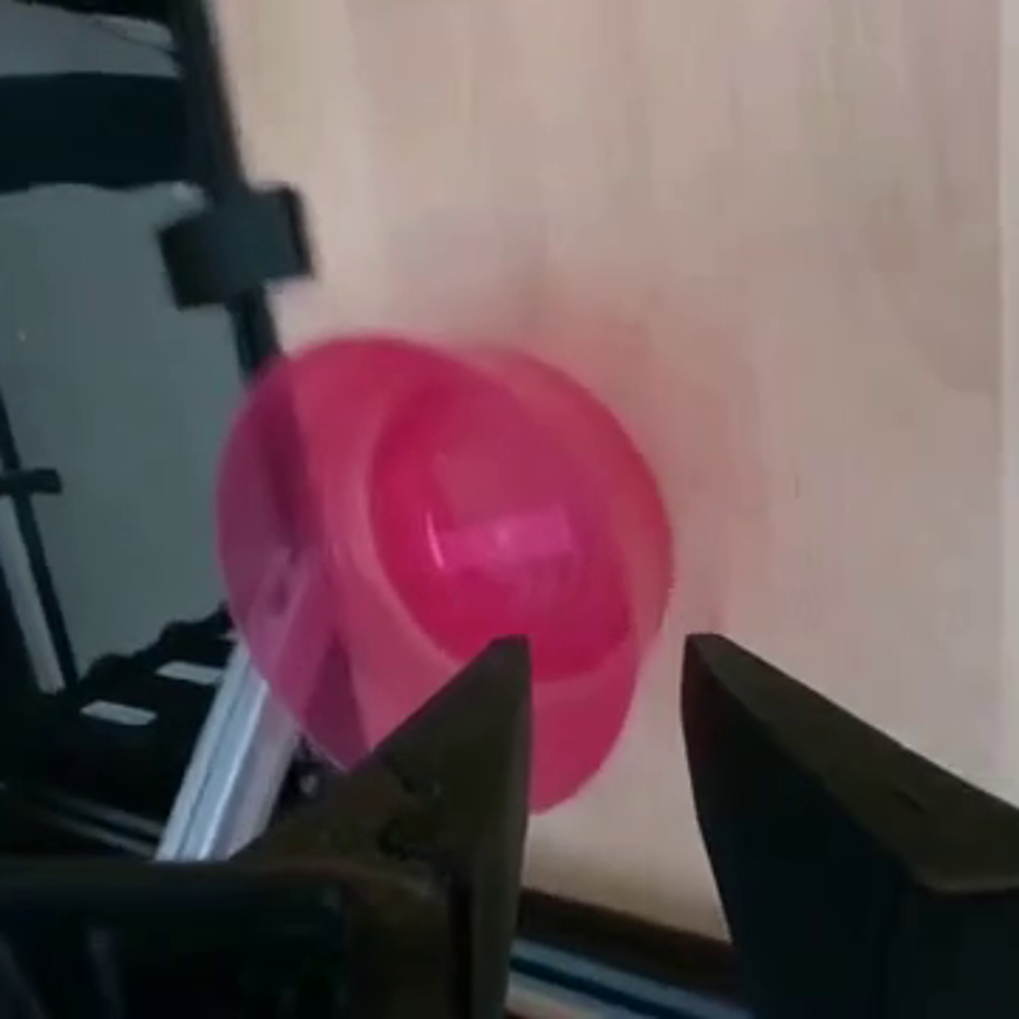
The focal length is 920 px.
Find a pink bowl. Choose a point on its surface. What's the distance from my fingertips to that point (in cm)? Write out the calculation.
Where the fingertips would meet: pixel (603, 672), depth ≈ 10.9 cm
Pink bowl: pixel (442, 519), depth ≈ 25.9 cm
Ahead = object depth − fingertip depth = 25.9 − 10.9 = 15.0 cm
Right of the fingertips ≈ -3.1 cm
Down from the fingertips ≈ -1.8 cm
Distance = √(ahead² + right² + down²) = √(15.0² + (-3.1)² + (-1.8)²) = 15.4 cm
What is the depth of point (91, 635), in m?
1.561
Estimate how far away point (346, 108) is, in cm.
24.4
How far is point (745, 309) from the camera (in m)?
0.199
